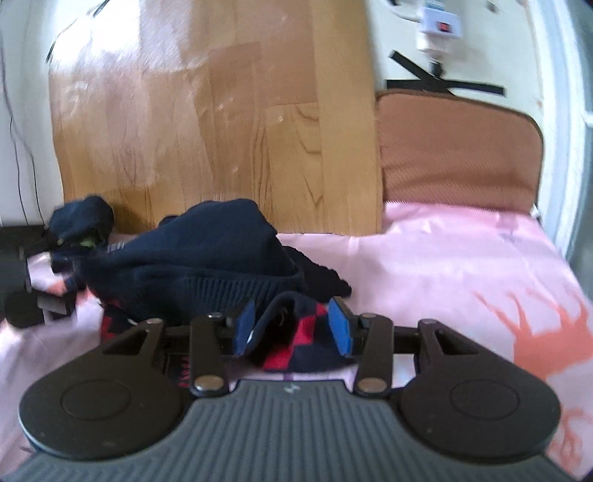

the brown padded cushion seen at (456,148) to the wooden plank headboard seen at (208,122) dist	47 centimetres
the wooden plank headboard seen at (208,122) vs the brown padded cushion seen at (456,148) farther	The wooden plank headboard
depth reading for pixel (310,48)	40 centimetres
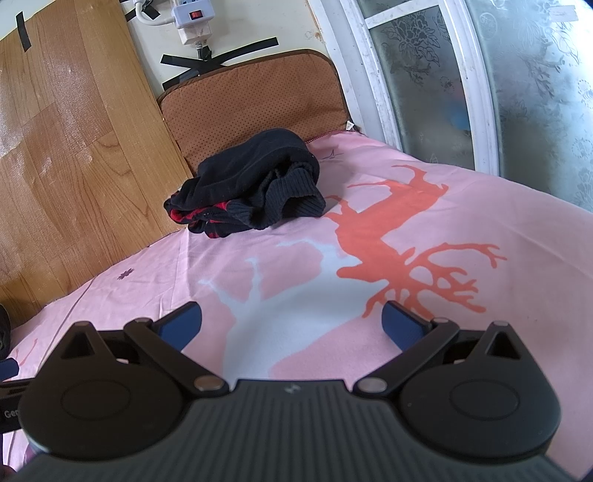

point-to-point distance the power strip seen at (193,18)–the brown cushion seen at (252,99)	19 centimetres
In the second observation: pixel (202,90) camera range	40 centimetres
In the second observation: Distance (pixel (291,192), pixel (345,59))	37 centimetres
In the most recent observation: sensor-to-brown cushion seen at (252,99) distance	44 centimetres
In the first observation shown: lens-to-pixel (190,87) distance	46 centimetres
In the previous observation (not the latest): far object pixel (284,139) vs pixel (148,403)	Pixel (284,139)
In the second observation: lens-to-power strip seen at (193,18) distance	31 centimetres
